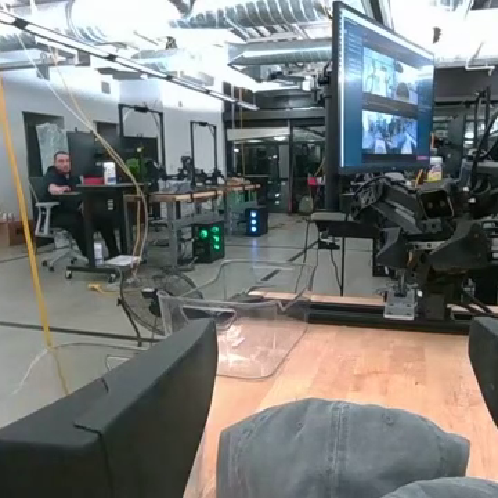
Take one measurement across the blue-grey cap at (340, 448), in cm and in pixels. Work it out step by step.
True span ≈ 18.9 cm
Endpoints: (217, 448), (469, 448)
Span in pixels = 469 - 217 = 252 px
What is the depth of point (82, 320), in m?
3.252
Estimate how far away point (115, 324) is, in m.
3.152
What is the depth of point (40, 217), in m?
4.924
